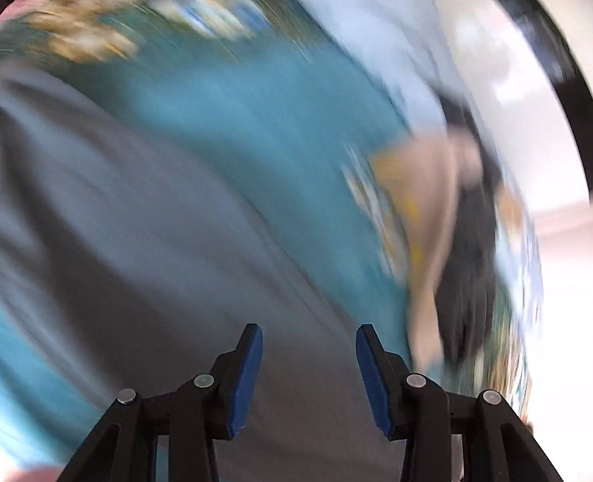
What's the z-distance of the point at (341, 320) from the camera? Tell me briefly.
=> Approximately 25.7 centimetres.
Please compute the straight-line distance between the point at (172, 383) and the point at (241, 316). Tell me briefly.
=> About 7.8 centimetres, straight-line.
How far from the camera would you say the point at (473, 416) is? Tell me briefly.
=> Close to 5.4 centimetres.
Tell me the distance from the viewpoint to the point at (185, 167). Answer in a sentence.
=> Its depth is about 21.1 centimetres.
How much distance separates the camera from the point at (339, 118)? Answer in a sentence.
=> It's roughly 34.4 centimetres from the lens.
What distance is the point at (241, 316) from the camera at? Answer in a sentence.
=> The depth is 20.4 centimetres.
